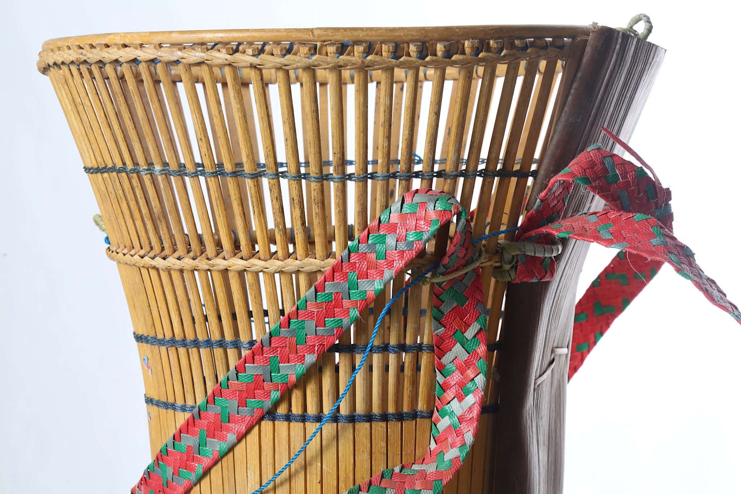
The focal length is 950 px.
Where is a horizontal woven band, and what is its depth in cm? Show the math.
Location: (288, 61)
Edge pixels: (40, 58), (566, 54)
Size in the image = √((566 - 40)² + (58 - 54)²) = 526 px
True size ≈ 34.6 cm
Distance = focal length × true size / size in the image = 950 × 34.6 / 526 = 62.5 cm
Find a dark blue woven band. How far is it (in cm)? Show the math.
Location: (249, 344)
Edge pixels: (136, 341), (498, 347)
Size in the image = √((498 - 136)² + (347 - 341)²) = 362 px
True size ≈ 27.7 cm
Distance = focal length × true size / size in the image = 950 × 27.7 / 362 = 72.7 cm
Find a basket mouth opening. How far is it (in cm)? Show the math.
Location: (327, 36)
Edge pixels: (41, 46), (593, 28)
Size in the image = √((593 - 41)² + (46 - 28)²) = 552 px
True size ≈ 35.7 cm
Distance = focal length × true size / size in the image = 950 × 35.7 / 552 = 61.4 cm
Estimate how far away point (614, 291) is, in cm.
83.4
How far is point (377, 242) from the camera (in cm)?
65.4
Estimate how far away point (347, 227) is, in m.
0.680
